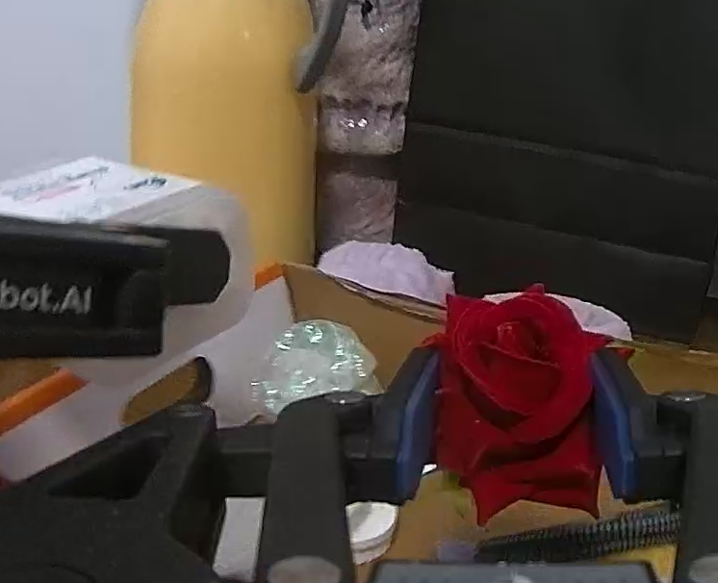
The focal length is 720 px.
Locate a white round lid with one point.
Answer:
(371,524)

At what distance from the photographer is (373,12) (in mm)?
531

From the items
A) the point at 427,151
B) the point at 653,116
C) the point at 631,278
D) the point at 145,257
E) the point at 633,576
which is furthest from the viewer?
the point at 427,151

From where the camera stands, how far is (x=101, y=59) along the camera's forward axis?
87.3cm

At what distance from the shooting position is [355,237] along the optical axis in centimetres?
61.1

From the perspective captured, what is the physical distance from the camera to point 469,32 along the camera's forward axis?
0.506m

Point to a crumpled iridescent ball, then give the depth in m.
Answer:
[319,356], 0.335 m

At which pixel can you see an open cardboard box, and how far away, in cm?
(39, 414), 26.2 cm

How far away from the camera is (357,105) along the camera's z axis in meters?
0.557

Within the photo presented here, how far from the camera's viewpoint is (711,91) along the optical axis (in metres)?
0.418

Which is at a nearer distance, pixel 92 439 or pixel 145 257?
pixel 145 257

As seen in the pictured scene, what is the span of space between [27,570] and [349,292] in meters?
0.335

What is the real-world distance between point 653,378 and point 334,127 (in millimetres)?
336

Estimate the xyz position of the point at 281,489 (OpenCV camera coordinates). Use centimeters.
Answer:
(-0.9, 2.2, 7.8)

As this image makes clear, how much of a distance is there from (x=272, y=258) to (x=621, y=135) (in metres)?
0.257

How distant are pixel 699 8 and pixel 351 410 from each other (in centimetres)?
42.6

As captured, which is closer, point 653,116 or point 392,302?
point 392,302

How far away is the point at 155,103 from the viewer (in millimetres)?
455

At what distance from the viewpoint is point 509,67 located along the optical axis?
0.497 meters

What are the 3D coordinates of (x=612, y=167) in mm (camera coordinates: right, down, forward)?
(176, -85, 475)
